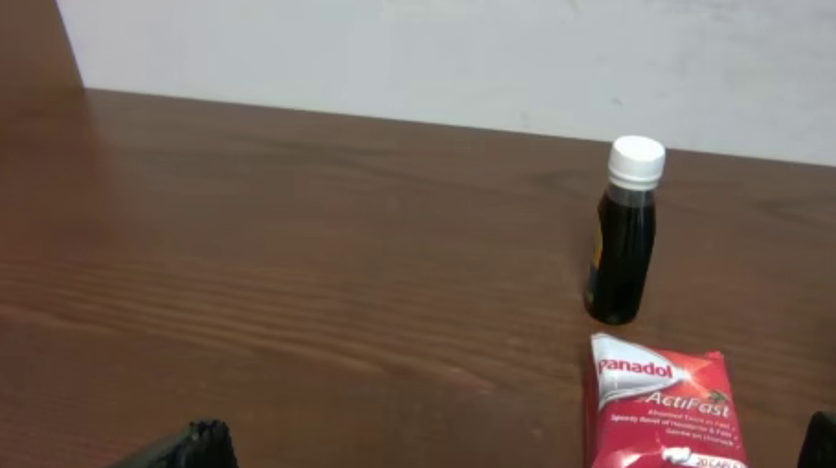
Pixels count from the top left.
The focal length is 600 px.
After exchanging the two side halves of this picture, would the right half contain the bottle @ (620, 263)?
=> no
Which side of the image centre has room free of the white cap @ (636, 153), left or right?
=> left
